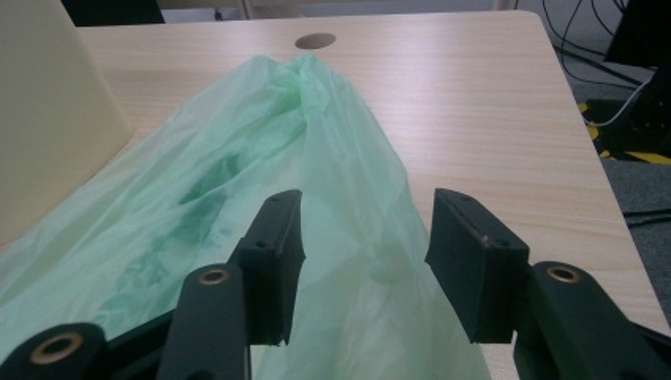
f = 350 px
1. camera to the surface at (386, 176) distance pls
~19.9 centimetres
2. From the camera's point of view, is the surface at (426, 165) more than 32 centimetres away? (yes/no)
no
3. What distance is there between the surface at (249, 173) and the surface at (426, 165)?
~12.0 centimetres
4. Depth to the surface at (617, 160), please.
~110.0 centimetres
5. Give me the depth of the surface at (413, 252).
~15.8 centimetres
6. Let me know the depth of the surface at (95, 59).
~46.0 centimetres
7. What is the depth value of the surface at (295, 200)?
~9.5 centimetres
8. what is distance of the surface at (249, 173) to the camera
~23.3 centimetres
